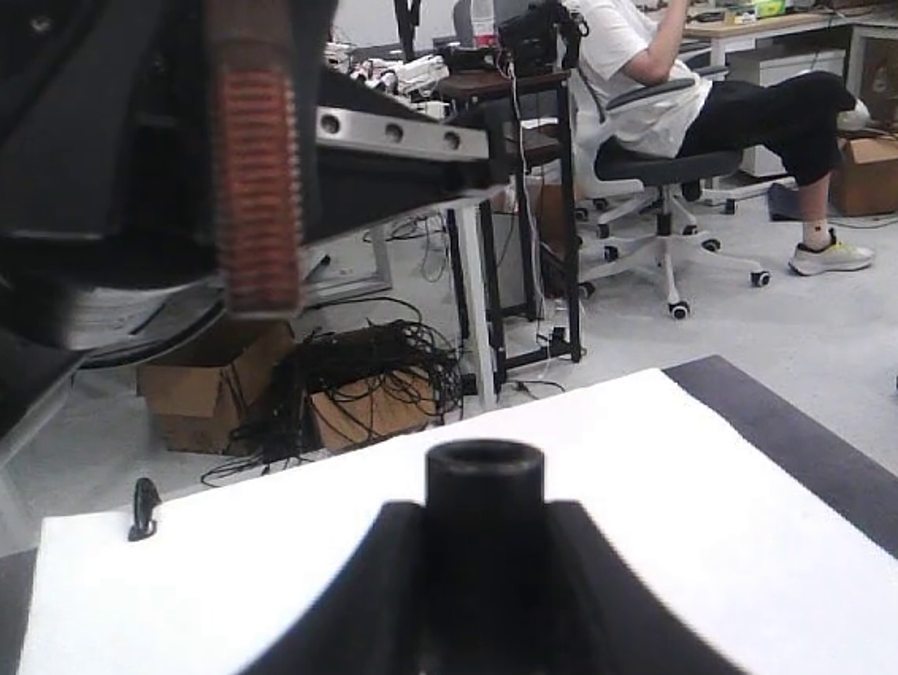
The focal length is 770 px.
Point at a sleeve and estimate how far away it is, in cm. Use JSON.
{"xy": [613, 40], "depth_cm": 218.0}
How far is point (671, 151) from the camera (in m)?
2.370
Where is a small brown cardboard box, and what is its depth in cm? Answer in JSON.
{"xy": [200, 389], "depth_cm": 200.7}
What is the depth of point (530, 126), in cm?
221.1
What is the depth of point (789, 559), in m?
0.564
